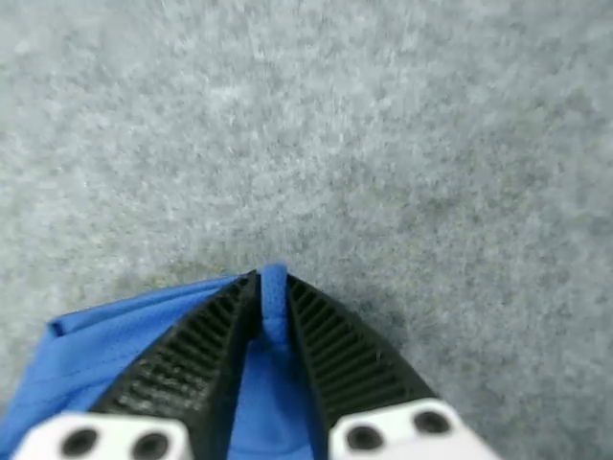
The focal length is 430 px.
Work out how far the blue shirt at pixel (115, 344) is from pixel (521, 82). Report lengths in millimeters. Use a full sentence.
The blue shirt at pixel (115, 344) and pixel (521, 82) are 156 millimeters apart.
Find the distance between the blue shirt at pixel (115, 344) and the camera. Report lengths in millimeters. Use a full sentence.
Measured from the camera, the blue shirt at pixel (115, 344) is 131 millimeters away.
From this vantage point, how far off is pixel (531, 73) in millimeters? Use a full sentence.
The distance between the lens and pixel (531, 73) is 148 millimeters.
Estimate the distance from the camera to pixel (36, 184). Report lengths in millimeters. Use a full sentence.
The image puts pixel (36, 184) at a depth of 169 millimeters.
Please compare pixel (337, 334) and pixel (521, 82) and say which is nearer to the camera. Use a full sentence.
When pixel (337, 334) and pixel (521, 82) are compared by distance to the camera, the closer is pixel (337, 334).
